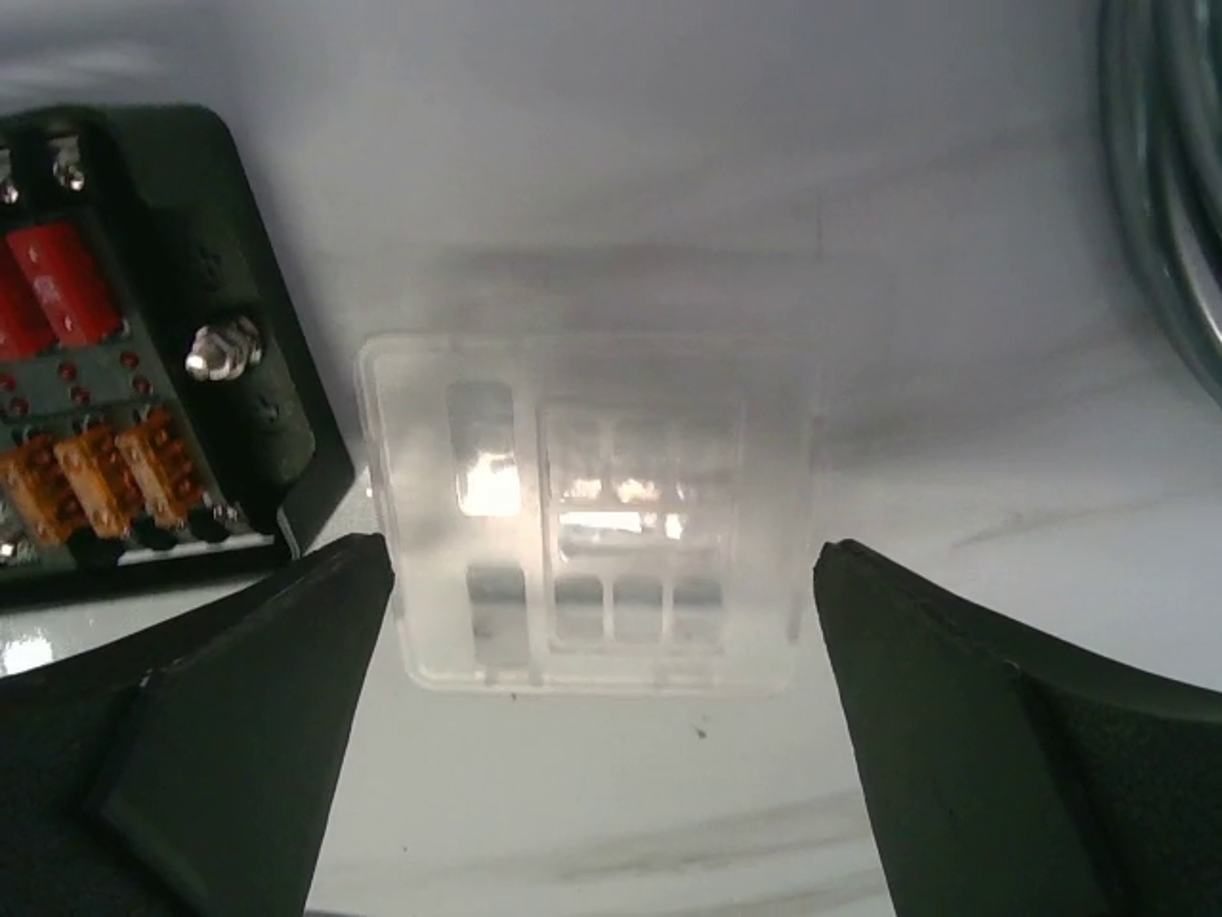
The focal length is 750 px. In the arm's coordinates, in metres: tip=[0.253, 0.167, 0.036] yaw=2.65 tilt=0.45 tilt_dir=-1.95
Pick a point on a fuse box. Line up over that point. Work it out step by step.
Fuse box: at (172, 444)
Spot straight below the gripper: (598, 493)
Error right in the image ≈ -0.079 m
Error up in the image ≈ 0.023 m
Image right, in the arm's axes = (cos(yaw), sin(yaw)) = (cos(2.65), sin(2.65)) = (-0.882, 0.472)
Image up, in the arm's axes = (-sin(yaw), cos(yaw)) = (-0.472, -0.882)
Move = error right × image right + error up × image up = -0.079 × (-0.882, 0.472) + 0.023 × (-0.472, -0.882) = (0.059, -0.058) m
Goal = tip + move = (0.253, 0.167) + (0.059, -0.058) = (0.312, 0.109) m
Length of the move = √(0.059² + (-0.058)²) = 0.083 m
Lined up before the move (within 0.02 m)? 0.083 ≥ 0.02, so no
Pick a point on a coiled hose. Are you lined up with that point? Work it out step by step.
Coiled hose: at (1159, 46)
Spot straight below the gripper: (598, 493)
Error right in the image ≈ 0.091 m
Error up in the image ≈ 0.090 m
Image right, in the arm's axes = (cos(yaw), sin(yaw)) = (cos(2.65), sin(2.65)) = (-0.882, 0.472)
Image up, in the arm's axes = (-sin(yaw), cos(yaw)) = (-0.472, -0.882)
Move = error right × image right + error up × image up = 0.091 × (-0.882, 0.472) + 0.090 × (-0.472, -0.882) = (-0.123, -0.036) m
Goal = tip + move = (0.253, 0.167) + (-0.123, -0.036) = (0.130, 0.131) m
Length of the move = √((-0.123)² + (-0.036)²) = 0.128 m
Lined up (within 0.02 m)? 0.128 ≥ 0.02, so no
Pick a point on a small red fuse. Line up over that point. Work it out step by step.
Small red fuse: at (52, 256)
Spot straight below the gripper: (598, 493)
Error right in the image ≈ -0.085 m
Error up in the image ≈ 0.059 m
Image right, in the arm's axes = (cos(yaw), sin(yaw)) = (cos(2.65), sin(2.65)) = (-0.882, 0.472)
Image up, in the arm's axes = (-sin(yaw), cos(yaw)) = (-0.472, -0.882)
Move = error right × image right + error up × image up = -0.085 × (-0.882, 0.472) + 0.059 × (-0.472, -0.882) = (0.047, -0.092) m
Goal = tip + move = (0.253, 0.167) + (0.047, -0.092) = (0.300, 0.075) m
Length of the move = √(0.047² + (-0.092)²) = 0.103 m
Lined up before the move (within 0.02 m)? 0.103 ≥ 0.02, so no
